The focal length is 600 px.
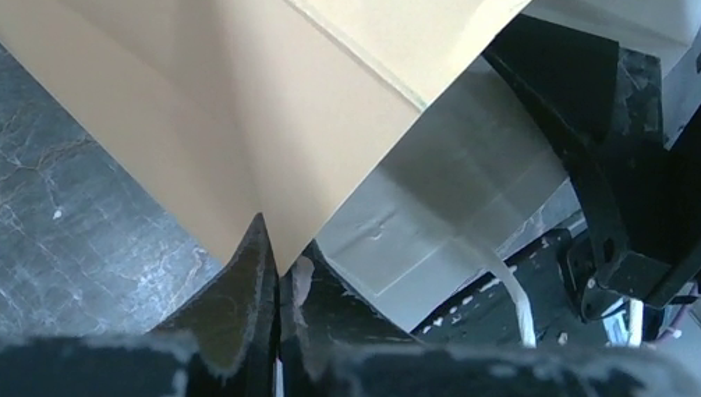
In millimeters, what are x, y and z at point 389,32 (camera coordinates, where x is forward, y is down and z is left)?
(105, -29, -7)

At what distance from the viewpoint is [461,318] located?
47.1cm

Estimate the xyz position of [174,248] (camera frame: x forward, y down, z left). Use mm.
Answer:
(335, 28, 100)

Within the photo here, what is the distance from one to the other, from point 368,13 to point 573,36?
5.94 inches

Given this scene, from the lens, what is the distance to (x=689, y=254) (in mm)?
174

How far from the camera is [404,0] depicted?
0.11m

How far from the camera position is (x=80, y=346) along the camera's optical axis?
0.03 metres

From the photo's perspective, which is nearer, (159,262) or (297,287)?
(297,287)

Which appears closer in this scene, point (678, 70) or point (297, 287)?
point (297, 287)

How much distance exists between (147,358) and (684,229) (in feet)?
0.60

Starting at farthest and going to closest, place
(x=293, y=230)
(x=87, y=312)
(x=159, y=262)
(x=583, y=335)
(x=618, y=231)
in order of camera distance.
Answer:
1. (x=583, y=335)
2. (x=159, y=262)
3. (x=87, y=312)
4. (x=618, y=231)
5. (x=293, y=230)

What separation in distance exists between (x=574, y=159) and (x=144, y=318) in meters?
0.23

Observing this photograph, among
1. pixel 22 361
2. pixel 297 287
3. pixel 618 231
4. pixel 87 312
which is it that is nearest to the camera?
pixel 22 361

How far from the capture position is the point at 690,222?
17.8 cm

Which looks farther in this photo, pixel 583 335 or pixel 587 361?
pixel 583 335

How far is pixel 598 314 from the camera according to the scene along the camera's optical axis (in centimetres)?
56.5

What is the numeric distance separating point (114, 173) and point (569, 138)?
0.23m

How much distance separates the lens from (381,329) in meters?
0.08

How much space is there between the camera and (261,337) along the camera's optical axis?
0.246 feet

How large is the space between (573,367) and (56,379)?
1.08 inches

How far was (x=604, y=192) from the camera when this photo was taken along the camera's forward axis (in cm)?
19.2

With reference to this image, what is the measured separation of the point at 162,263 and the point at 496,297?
0.28 m

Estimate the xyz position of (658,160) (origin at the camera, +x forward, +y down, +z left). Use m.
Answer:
(0.198, -0.012, -0.095)
